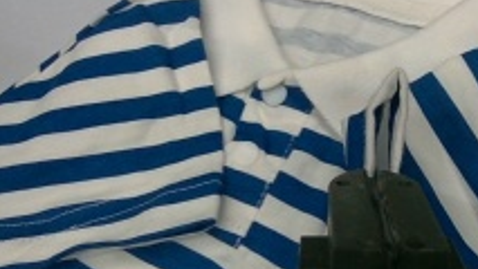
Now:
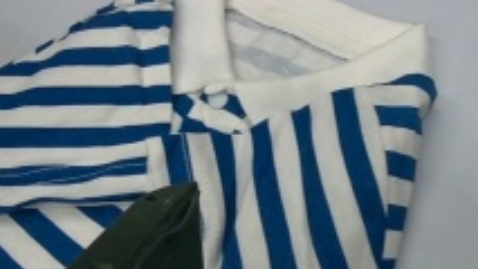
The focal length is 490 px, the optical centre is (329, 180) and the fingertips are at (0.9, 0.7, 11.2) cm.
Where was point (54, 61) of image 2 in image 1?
[66, 77]
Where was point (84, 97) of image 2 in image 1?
[110, 115]
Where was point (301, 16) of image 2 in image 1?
out of view
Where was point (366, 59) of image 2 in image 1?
[446, 22]
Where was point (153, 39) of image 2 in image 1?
[182, 34]
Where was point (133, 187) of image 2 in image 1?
[195, 215]
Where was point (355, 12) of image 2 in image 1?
out of view
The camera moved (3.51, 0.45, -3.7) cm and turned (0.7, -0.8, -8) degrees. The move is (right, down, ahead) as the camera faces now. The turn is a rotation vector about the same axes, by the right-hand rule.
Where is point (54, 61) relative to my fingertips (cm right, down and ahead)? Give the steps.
Match in image 1: (66, 77)
Lens distortion: small
With the camera's turn undone = (66, 77) rotated by (-0.7, 0.8, 8) degrees = (92, 49)
Disparity in x = 92 − 54 = 38 px
Pixels from centre = 92 − 329 = -237 px
Depth = (focal length × move right − pixels from centre × move ahead) ÷ disparity = (490 × 3.51 − (-237) × (-3.7)) ÷ 38 = (1719.9 − 876.9) ÷ 38 = 843 ÷ 38 = 22.2 cm
Right of the camera = (x − centre x) × depth ÷ focal length = (54 − 329) × 22.2 ÷ 490 = -12.5 cm
Down from the camera = (y − centre y) × depth ÷ focal length = (61 − 180) × 22.2 ÷ 490 = -5.4 cm
From the fingertips = (right, down, depth) − fingertips = (-12.5, -5.4, 22.2) − (0.9, 0.7, 11.2) = (-13.4, -6.1, 11.0) cm
Between the fingers? no
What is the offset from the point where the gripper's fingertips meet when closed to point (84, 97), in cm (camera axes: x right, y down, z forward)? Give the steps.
Match in image 1: (110, 115)
Lens distortion: small
With the camera's turn undone = (110, 115) rotated by (-0.7, 0.8, 8) degrees = (129, 92)
Disparity in x = 129 − 84 = 45 px
Pixels from centre = 129 − 329 = -200 px
Depth = (focal length × move right − pixels from centre × move ahead) ÷ disparity = (490 × 3.51 − (-200) × (-3.7)) ÷ 45 = (1719.9 − 740) ÷ 45 = 979.9 ÷ 45 = 21.8 cm
Right of the camera = (x − centre x) × depth ÷ focal length = (84 − 329) × 21.8 ÷ 490 = -10.9 cm
Down from the camera = (y − centre y) × depth ÷ focal length = (97 − 180) × 21.8 ÷ 490 = -3.7 cm
From the fingertips = (right, down, depth) − fingertips = (-10.9, -3.7, 21.8) − (0.9, 0.7, 11.2) = (-11.8, -4.4, 10.6) cm
Between the fingers? no
